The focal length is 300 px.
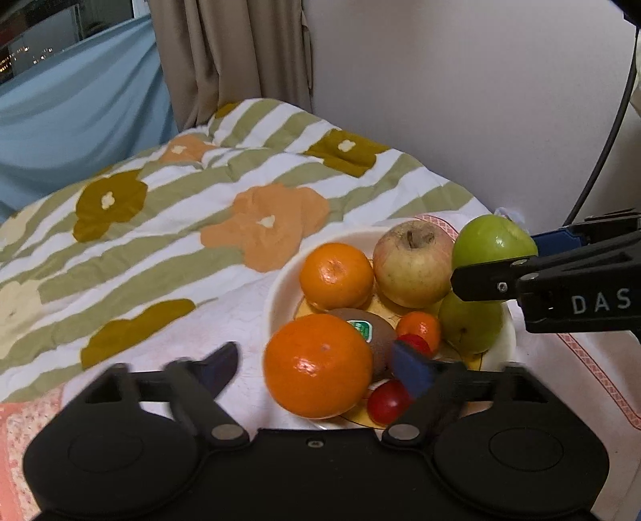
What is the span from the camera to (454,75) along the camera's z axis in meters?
0.669

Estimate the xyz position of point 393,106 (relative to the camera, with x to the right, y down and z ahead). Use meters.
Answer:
(0.281, -0.620, 0.926)

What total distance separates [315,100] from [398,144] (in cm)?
50.1

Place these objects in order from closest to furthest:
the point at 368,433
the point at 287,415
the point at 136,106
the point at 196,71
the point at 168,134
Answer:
the point at 368,433 < the point at 287,415 < the point at 196,71 < the point at 136,106 < the point at 168,134

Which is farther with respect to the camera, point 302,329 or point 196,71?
point 196,71

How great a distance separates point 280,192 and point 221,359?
0.593m

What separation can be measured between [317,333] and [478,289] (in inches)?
3.34

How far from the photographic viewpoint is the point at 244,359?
0.230m

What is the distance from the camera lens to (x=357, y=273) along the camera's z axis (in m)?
0.231

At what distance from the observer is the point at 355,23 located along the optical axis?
31.15 inches

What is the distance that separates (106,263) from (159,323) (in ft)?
0.779

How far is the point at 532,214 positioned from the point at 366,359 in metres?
0.866

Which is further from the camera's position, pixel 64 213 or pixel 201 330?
pixel 64 213

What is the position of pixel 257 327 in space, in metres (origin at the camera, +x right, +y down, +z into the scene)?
(-0.049, 0.042, 0.250)

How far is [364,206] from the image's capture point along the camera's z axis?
25.08 inches

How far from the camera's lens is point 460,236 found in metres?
0.154

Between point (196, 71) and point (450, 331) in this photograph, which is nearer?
point (450, 331)

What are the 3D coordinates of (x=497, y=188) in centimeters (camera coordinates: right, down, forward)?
(56.6, -27.9, 77.7)

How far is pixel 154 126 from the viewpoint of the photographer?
41.92 inches

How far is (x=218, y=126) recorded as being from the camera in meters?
0.951

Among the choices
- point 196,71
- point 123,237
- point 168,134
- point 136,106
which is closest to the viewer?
point 123,237

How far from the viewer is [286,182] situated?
0.687m

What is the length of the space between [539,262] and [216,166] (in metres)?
0.787
